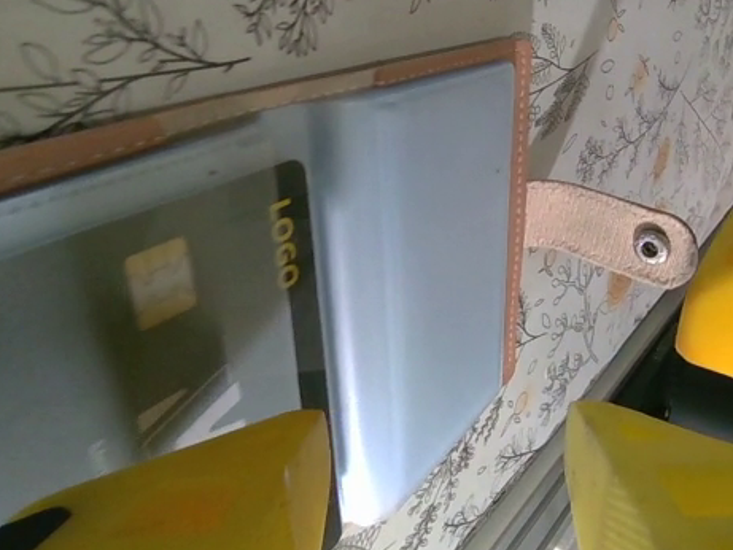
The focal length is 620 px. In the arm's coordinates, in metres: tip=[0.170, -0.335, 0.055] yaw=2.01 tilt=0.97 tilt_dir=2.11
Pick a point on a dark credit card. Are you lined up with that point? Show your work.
Dark credit card: at (224, 304)
Going straight down, the gripper lands at: (309, 371)
Error right in the image ≈ -0.014 m
Error up in the image ≈ 0.021 m
Image right, in the arm's axes = (cos(yaw), sin(yaw)) = (cos(2.01), sin(2.01)) = (-0.425, 0.905)
Image up, in the arm's axes = (-sin(yaw), cos(yaw)) = (-0.905, -0.425)
Move = error right * image right + error up * image up = -0.014 * (-0.425, 0.905) + 0.021 * (-0.905, -0.425) = (-0.013, -0.022) m
Target = tip + move = (0.170, -0.335) + (-0.013, -0.022) = (0.157, -0.357) m
Distance to move = sqrt((-0.013)^2 + (-0.022)^2) = 0.026 m
Lined up (within 0.02 m)? 0.026 >= 0.02, so no
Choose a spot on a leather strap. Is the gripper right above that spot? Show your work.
Leather strap: at (608, 237)
Going straight down, the gripper lands at: (309, 371)
Error right in the image ≈ 0.096 m
Error up in the image ≈ -0.005 m (measured in the arm's xy plane; from this camera angle, the point appears above the landing spot)
Image right, in the arm's axes = (cos(yaw), sin(yaw)) = (cos(2.01), sin(2.01)) = (-0.425, 0.905)
Image up, in the arm's axes = (-sin(yaw), cos(yaw)) = (-0.905, -0.425)
Move = error right * image right + error up * image up = 0.096 * (-0.425, 0.905) + (-0.005) * (-0.905, -0.425) = (-0.036, 0.089) m
Target = tip + move = (0.170, -0.335) + (-0.036, 0.089) = (0.134, -0.246) m
Distance to move = sqrt((-0.036)^2 + 0.089^2) = 0.096 m
Lined up (within 0.02 m)? 0.096 >= 0.02, so no
